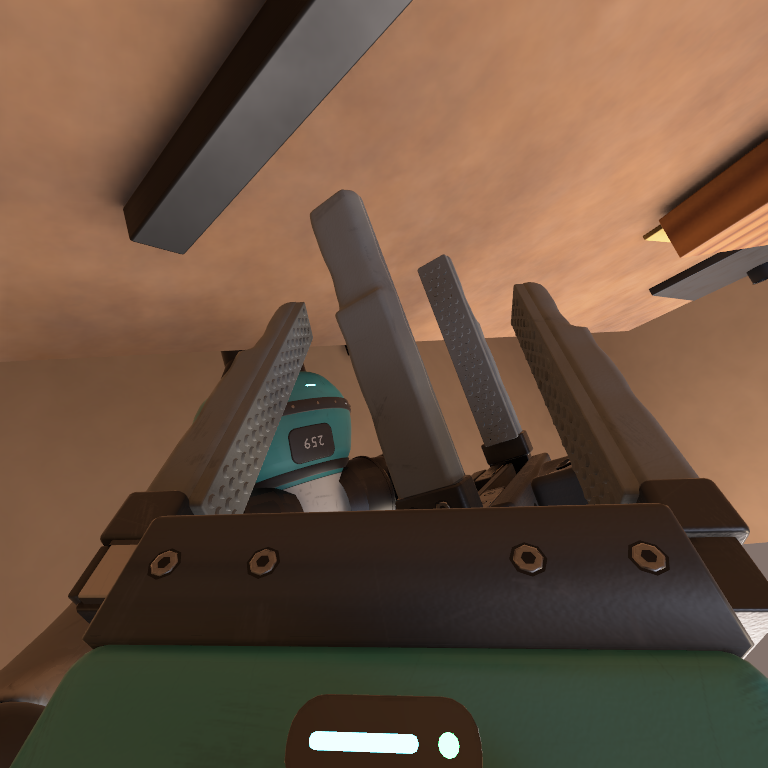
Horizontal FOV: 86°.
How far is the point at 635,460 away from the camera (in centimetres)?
7.9

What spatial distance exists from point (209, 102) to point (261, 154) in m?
0.032

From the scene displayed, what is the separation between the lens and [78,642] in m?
0.245

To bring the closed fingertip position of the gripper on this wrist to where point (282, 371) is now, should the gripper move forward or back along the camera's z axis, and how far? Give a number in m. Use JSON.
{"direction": "back", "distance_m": 0.033}

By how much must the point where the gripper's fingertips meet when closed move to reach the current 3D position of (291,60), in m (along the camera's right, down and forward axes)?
(-0.051, -0.115, 0.018)

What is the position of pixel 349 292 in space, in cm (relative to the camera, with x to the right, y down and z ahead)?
(-1.1, -2.9, 13.1)

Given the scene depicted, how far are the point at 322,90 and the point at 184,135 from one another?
0.253ft

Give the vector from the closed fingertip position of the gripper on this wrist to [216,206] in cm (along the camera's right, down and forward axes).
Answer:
(-11.1, -7.8, 8.3)

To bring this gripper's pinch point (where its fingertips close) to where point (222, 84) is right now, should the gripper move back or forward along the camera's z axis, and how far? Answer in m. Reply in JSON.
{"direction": "forward", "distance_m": 0.032}

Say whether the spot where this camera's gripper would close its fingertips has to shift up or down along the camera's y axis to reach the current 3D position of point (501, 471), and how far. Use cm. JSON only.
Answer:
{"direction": "down", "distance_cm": 6.8}

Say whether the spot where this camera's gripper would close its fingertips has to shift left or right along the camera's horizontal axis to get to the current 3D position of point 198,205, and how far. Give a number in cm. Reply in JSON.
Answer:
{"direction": "left", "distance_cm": 11.9}

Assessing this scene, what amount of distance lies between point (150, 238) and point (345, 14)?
165 millimetres

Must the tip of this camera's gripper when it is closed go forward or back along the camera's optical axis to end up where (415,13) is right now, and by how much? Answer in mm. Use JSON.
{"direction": "forward", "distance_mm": 41}

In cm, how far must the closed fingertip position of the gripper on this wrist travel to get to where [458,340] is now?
5.4

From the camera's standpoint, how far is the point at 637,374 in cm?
309.0

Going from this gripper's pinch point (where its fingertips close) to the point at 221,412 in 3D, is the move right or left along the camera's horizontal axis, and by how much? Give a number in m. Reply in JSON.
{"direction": "left", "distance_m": 0.052}

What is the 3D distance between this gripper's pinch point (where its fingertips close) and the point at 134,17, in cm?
16.7

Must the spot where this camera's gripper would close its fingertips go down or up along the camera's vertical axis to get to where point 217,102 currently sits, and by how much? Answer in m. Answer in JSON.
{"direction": "up", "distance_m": 0.108}

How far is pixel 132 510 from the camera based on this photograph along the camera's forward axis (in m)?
0.080

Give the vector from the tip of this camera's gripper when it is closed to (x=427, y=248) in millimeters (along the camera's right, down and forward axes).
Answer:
(36, -113, 265)
